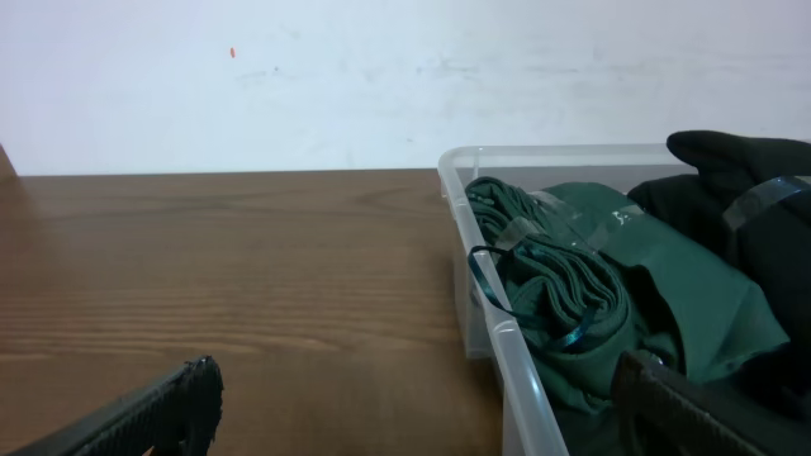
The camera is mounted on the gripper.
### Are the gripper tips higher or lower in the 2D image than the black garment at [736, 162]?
In the 2D image, the gripper tips appear lower than the black garment at [736, 162].

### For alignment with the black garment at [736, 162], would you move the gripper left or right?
Right, as far as I can tell.

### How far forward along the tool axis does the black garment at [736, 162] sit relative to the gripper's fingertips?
The black garment at [736, 162]: 0.132 metres.

